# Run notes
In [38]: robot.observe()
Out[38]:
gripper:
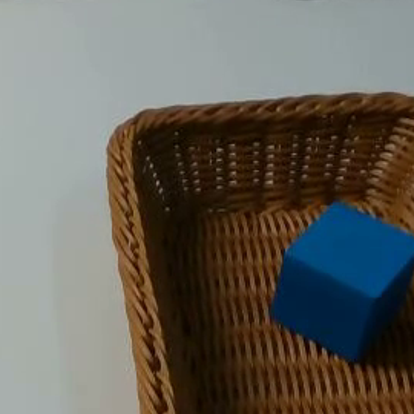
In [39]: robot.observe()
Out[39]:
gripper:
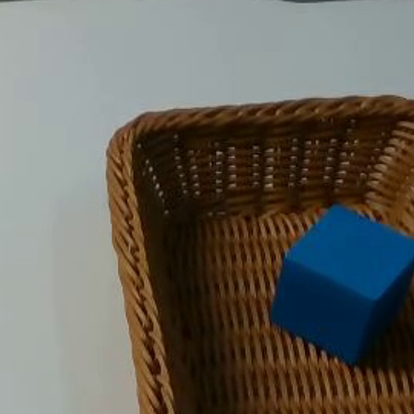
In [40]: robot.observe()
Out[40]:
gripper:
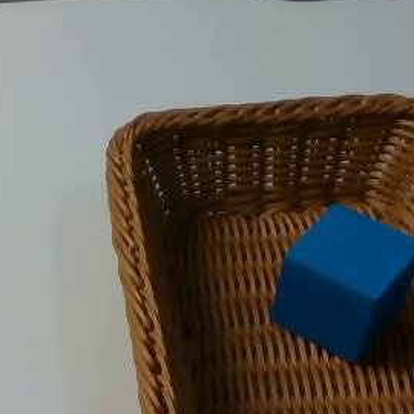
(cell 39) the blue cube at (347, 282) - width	66 mm
